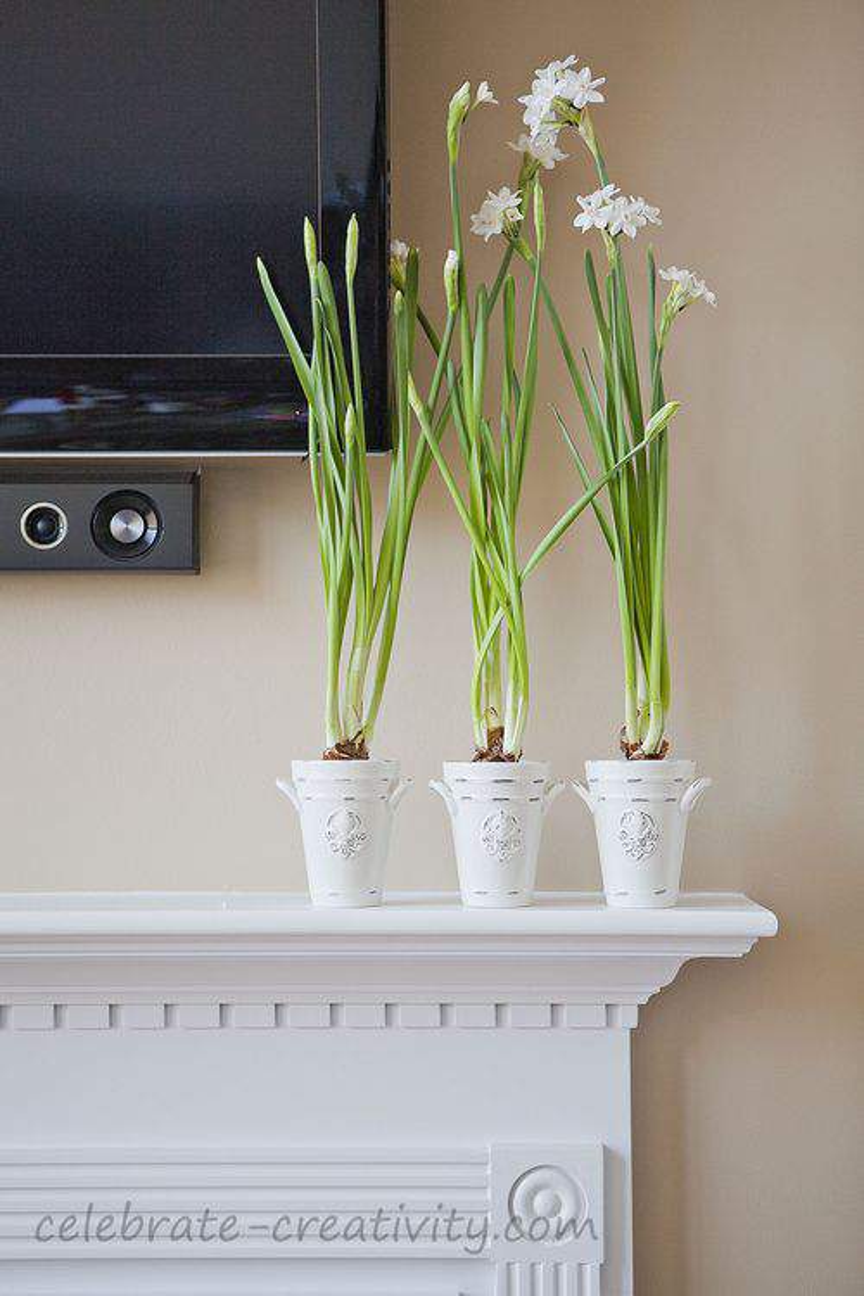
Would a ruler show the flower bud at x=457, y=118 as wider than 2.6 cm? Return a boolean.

false

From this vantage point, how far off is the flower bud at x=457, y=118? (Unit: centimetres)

149.3 cm

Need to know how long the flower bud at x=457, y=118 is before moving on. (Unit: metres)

0.056 m

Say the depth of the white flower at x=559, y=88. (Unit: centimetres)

149.2 cm

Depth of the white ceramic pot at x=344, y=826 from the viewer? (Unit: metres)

1.463 m

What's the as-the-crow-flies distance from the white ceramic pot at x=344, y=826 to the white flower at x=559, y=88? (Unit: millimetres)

546 mm

